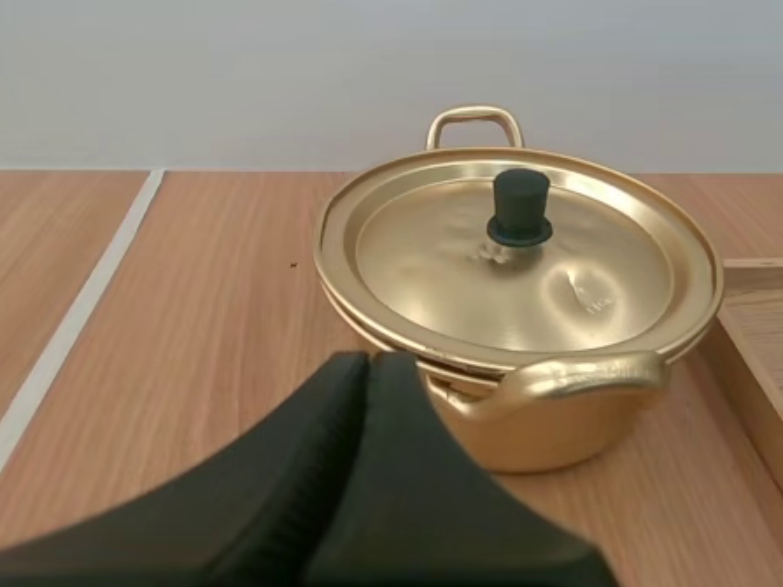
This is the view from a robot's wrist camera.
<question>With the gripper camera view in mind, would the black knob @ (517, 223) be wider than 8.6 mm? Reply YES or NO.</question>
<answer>YES</answer>
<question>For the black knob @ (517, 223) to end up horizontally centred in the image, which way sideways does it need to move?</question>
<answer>left</answer>
